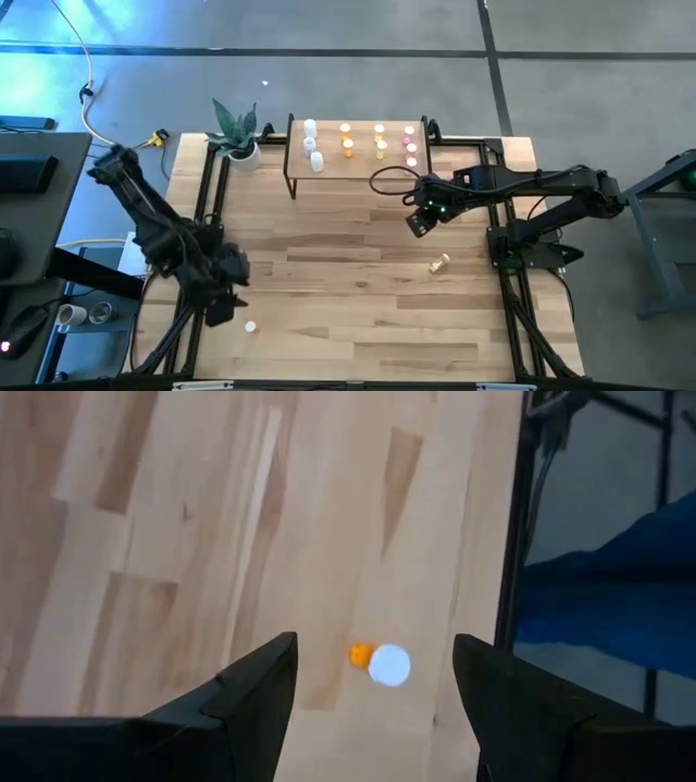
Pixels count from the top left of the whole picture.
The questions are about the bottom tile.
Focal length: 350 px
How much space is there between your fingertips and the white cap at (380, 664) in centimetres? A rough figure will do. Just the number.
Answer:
13
